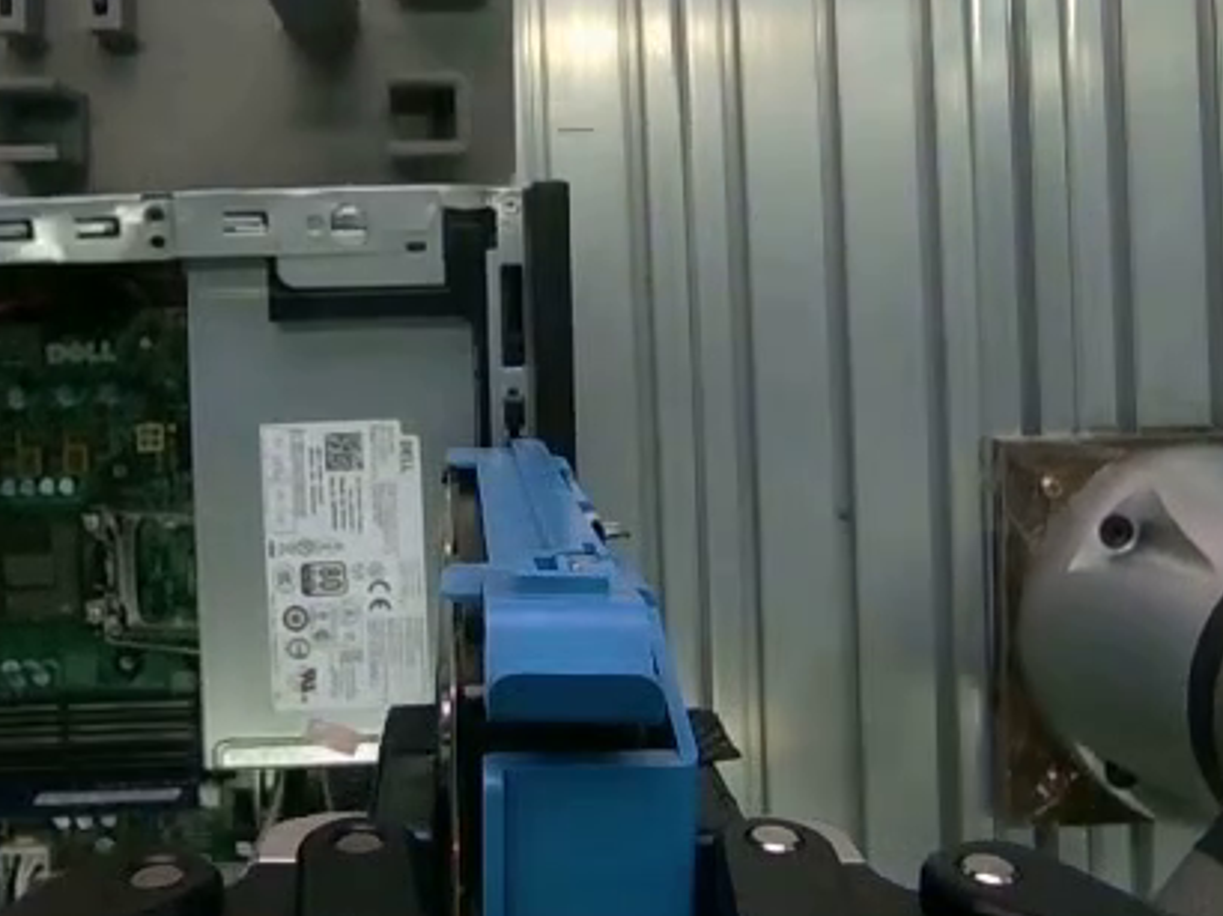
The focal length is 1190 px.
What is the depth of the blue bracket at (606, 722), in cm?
12.1
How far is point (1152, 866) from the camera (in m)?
0.488
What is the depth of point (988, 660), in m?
0.486
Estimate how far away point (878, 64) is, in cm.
48.2
